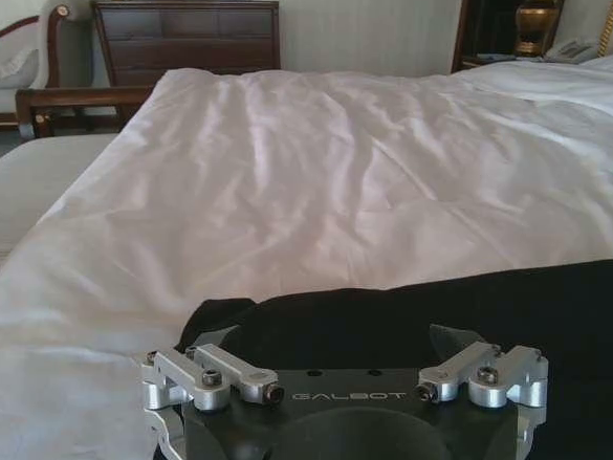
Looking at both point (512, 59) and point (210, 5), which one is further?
point (210, 5)

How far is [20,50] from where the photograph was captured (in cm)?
257.6

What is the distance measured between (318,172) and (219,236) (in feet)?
0.764

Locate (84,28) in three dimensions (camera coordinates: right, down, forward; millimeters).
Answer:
(-1425, -1291, 2695)

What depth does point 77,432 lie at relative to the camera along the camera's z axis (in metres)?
0.227

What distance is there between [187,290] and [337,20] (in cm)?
342.0

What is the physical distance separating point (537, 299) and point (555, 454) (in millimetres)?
133

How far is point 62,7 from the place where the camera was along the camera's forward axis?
7.700ft

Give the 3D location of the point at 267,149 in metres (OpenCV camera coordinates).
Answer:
(-0.066, -0.137, 0.710)

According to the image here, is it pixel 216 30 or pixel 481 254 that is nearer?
pixel 481 254

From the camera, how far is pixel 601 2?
2.114m

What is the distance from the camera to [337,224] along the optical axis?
19.27 inches

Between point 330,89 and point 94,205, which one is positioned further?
point 330,89

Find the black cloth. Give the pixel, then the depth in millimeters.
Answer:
(564, 318), 306 millimeters

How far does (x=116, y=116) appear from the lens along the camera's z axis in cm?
318.6

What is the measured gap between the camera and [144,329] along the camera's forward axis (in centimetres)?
30.6

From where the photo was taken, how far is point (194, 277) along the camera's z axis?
0.380 m

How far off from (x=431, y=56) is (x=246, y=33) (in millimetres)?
1640
